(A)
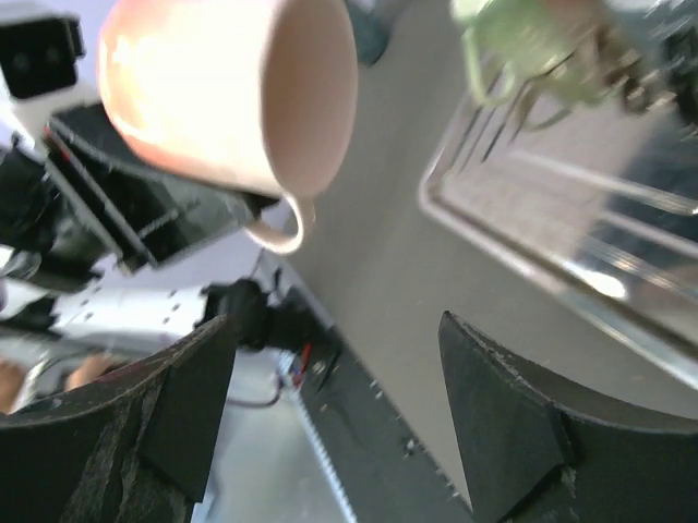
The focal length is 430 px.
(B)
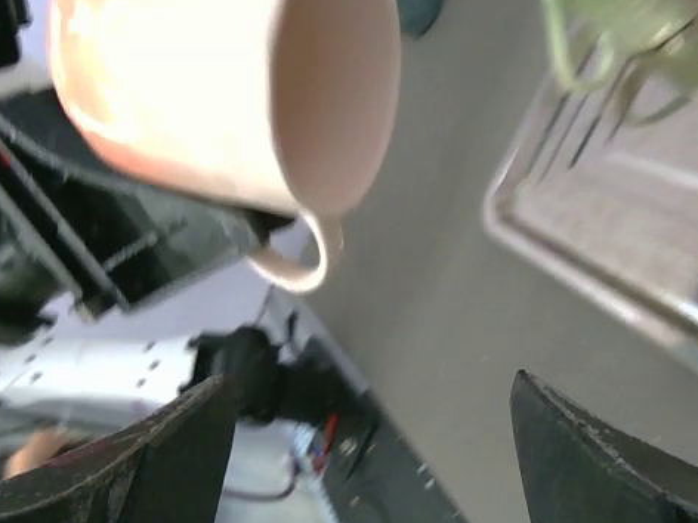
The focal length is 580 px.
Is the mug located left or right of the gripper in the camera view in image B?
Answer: left
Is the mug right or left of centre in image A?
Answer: left
